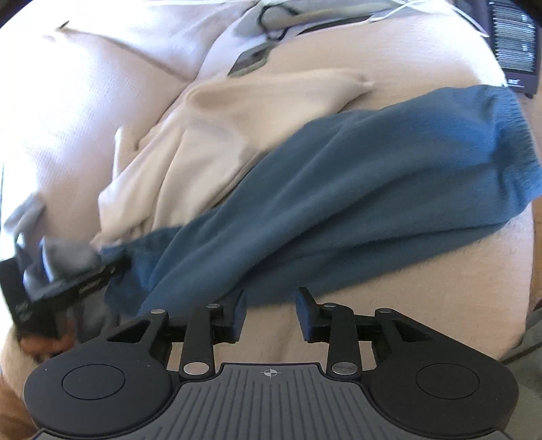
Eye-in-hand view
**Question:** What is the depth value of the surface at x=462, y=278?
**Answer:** roughly 14.4 cm

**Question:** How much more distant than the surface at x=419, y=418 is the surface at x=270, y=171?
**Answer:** roughly 18.0 cm

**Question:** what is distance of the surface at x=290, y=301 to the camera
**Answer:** roughly 20.9 cm

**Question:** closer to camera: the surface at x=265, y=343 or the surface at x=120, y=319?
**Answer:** the surface at x=265, y=343

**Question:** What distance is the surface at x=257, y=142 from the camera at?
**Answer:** roughly 24.5 cm

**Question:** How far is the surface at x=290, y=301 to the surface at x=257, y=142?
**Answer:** roughly 15.7 cm

